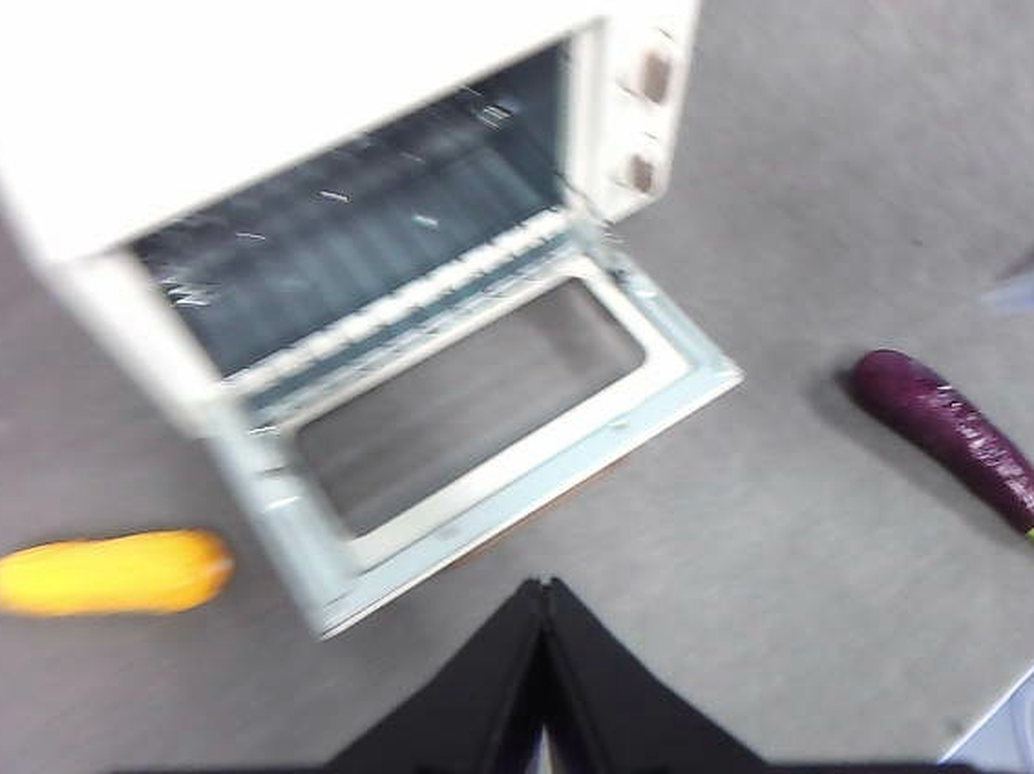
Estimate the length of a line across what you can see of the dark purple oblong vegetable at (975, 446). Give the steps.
Actual size ~ 3.5 cm
Endpoints: (955, 473), (992, 426)
Apparent size = sqrt((992 - 955)**2 + (473 - 426)**2) = 60 px
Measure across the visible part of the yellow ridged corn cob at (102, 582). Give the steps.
Actual size ~ 4.1 cm
Endpoints: (99, 541), (105, 612)
Apparent size = sqrt((105 - 99)**2 + (612 - 541)**2) = 71 px
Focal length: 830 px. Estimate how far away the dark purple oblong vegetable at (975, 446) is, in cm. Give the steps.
Distance from the camera = focal length * actual size / apparent size = 830 * 3.5 / 60 = 48.4 cm
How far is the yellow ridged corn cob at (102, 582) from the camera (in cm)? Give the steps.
Distance from the camera = focal length * actual size / apparent size = 830 * 4.1 / 71 = 47.9 cm
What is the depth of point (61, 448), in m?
0.547
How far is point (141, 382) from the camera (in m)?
0.569
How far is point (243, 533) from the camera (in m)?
0.520
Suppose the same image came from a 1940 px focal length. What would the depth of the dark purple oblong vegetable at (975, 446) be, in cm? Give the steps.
Distance from the camera = focal length * actual size / apparent size = 1940 * 3.5 / 60 = 113.2 cm
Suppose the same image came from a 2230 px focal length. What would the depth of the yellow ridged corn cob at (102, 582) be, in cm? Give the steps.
Distance from the camera = focal length * actual size / apparent size = 2230 * 4.1 / 71 = 128.8 cm
